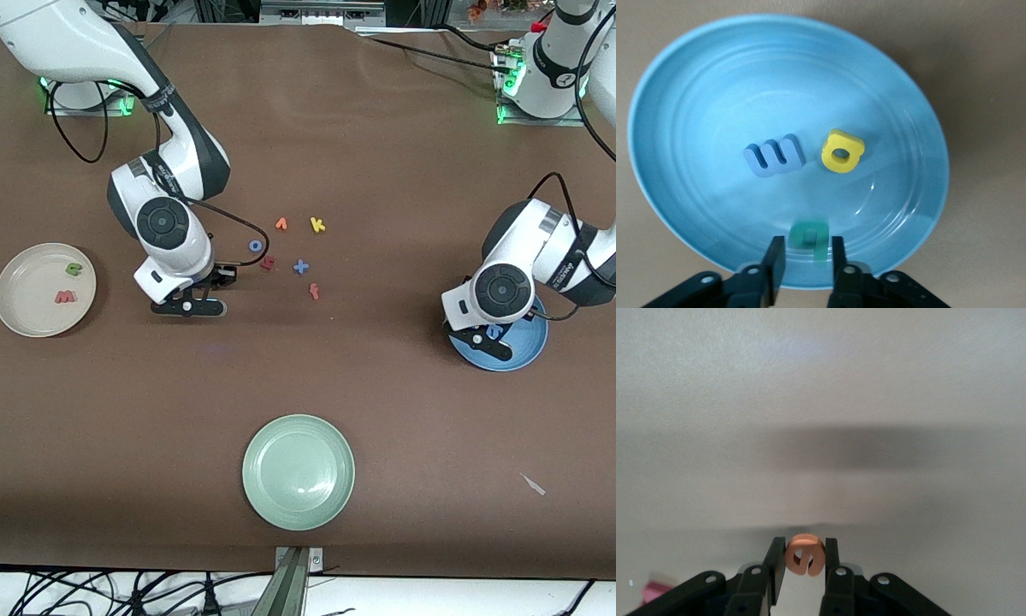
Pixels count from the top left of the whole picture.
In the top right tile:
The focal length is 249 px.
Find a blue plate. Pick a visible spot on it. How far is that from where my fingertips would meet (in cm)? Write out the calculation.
Where the fingertips would meet: pixel (807, 250), depth ≈ 16.4 cm
Blue plate: pixel (694, 84), depth ≈ 14.3 cm
Ahead = object depth - fingertip depth = 14.3 - 16.4 = -2.1 cm
Right of the fingertips ≈ -6.5 cm
Down from the fingertips ≈ -10.4 cm
Total distance = √(ahead² + right² + down²) = √((-2.1)² + (-6.5)² + (-10.4)²) = 12.4 cm
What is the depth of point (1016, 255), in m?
0.195
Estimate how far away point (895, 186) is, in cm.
16.6
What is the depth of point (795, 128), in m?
0.157
